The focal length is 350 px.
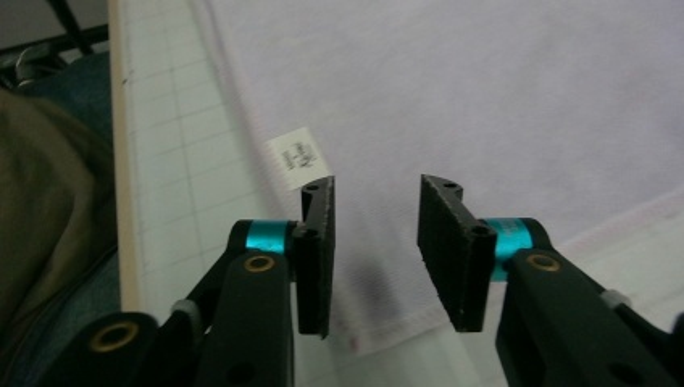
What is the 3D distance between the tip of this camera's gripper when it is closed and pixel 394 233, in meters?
0.029

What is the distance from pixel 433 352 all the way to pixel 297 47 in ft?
0.543

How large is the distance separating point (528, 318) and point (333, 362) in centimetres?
7.4

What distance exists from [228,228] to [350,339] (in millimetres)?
66

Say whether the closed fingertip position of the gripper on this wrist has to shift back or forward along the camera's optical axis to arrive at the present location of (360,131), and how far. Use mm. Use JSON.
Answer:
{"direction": "forward", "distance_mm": 51}

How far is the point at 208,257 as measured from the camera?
13.8 centimetres

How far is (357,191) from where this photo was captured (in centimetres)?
14.7

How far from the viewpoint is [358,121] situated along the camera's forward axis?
166 mm

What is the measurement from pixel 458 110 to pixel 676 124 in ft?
0.304

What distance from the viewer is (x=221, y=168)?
0.159m

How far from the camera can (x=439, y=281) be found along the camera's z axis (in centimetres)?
8.5

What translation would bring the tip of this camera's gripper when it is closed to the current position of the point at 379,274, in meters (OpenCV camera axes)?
(0.005, 0.022, 0.017)

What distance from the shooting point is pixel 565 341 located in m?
0.051

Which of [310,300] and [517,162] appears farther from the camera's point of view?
[517,162]

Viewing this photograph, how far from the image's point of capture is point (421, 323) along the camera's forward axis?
0.119 m

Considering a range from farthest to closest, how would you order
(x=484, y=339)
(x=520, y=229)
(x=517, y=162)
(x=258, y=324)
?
(x=517, y=162), (x=484, y=339), (x=520, y=229), (x=258, y=324)

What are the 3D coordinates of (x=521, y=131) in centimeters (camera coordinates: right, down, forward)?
(8.1, -2.8, 15.6)

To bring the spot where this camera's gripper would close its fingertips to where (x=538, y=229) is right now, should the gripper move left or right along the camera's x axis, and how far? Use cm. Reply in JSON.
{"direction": "right", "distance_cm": 3.6}

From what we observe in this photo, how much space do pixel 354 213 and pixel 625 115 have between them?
0.131m

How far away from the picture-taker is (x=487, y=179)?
145 mm

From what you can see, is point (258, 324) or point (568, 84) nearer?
point (258, 324)

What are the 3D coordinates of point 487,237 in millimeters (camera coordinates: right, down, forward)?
(30, 9, 71)

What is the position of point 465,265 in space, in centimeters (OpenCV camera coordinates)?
(2.6, 1.5, 7.3)

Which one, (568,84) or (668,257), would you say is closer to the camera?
(668,257)

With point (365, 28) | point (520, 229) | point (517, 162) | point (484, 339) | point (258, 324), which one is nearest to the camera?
point (258, 324)

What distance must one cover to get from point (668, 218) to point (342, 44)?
0.166 metres

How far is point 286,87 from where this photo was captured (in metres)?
0.180
